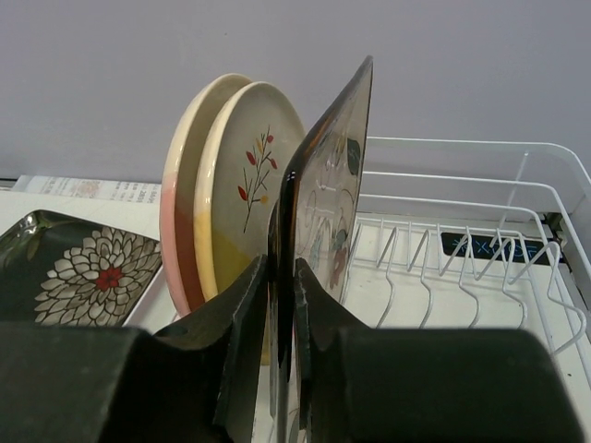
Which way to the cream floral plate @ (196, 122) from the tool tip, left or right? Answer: left
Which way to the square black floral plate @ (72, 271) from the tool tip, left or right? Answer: left
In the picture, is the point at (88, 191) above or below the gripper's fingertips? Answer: above
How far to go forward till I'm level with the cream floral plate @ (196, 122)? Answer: 9.1 cm
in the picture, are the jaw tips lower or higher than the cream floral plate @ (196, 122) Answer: lower
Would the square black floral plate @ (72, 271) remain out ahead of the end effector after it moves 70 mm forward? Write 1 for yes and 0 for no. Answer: 1
